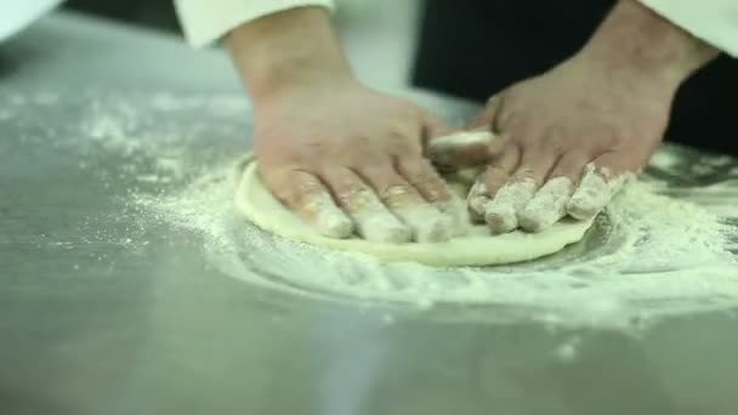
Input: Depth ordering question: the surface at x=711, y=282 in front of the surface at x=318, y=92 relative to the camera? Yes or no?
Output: Yes.
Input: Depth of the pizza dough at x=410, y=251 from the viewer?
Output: ~40.2 inches.
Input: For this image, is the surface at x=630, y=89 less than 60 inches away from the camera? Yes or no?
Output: Yes.
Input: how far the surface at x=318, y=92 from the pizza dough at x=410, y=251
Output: ~8.2 inches.
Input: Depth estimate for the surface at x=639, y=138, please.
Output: ~45.8 inches.
